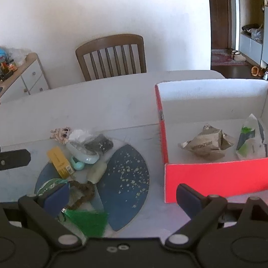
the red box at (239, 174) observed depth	0.23 m
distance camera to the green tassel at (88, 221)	0.28 m
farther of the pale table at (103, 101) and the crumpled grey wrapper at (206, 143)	the pale table
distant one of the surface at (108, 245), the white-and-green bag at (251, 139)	the white-and-green bag at (251, 139)
